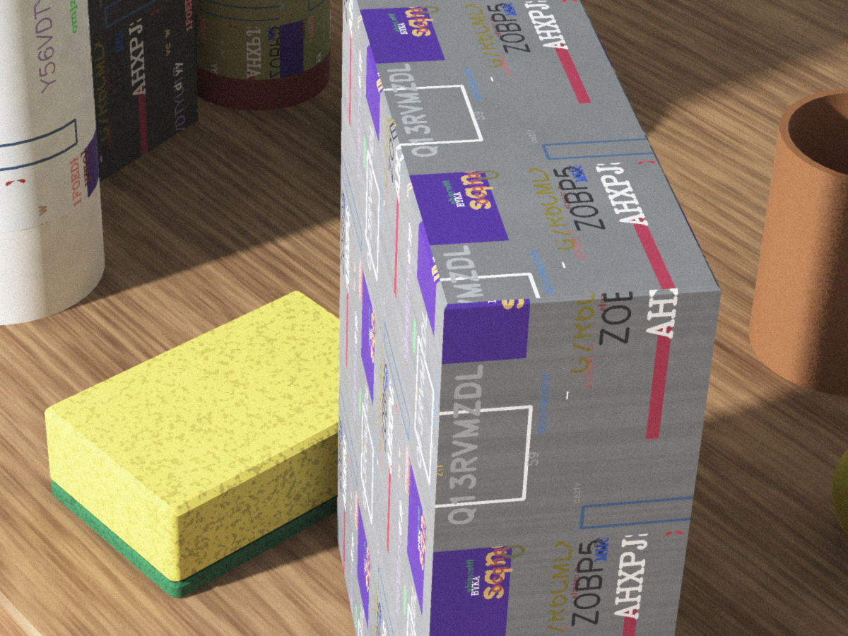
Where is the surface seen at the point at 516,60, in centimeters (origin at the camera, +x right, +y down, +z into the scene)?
(2.3, -6.4, 52.8)

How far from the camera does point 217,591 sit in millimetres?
664

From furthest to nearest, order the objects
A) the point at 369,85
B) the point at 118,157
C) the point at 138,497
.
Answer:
the point at 118,157 > the point at 138,497 > the point at 369,85

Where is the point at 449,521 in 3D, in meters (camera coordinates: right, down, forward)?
(0.006, 0.045, 0.475)

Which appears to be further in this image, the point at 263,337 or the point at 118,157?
the point at 118,157

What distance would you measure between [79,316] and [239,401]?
121 mm

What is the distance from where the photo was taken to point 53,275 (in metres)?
0.773

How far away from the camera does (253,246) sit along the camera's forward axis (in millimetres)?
824

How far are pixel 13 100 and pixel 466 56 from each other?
24.8cm

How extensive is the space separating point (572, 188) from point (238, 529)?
227mm

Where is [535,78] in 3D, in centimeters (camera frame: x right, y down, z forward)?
(2.7, -5.9, 52.0)

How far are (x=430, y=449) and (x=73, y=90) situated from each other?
1.042 ft

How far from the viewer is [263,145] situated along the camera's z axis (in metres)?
0.885

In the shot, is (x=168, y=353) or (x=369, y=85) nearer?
(x=369, y=85)

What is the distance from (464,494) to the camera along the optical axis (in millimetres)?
471

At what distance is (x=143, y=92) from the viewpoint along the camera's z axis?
86.0cm

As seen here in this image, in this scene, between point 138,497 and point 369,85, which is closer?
point 369,85

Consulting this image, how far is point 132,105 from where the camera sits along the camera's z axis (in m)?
0.857

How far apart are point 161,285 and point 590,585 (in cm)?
34.5

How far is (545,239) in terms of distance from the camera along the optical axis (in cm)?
46.2

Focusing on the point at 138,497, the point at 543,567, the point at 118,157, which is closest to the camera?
the point at 543,567

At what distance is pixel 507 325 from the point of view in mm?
445

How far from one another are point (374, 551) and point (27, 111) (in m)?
0.231
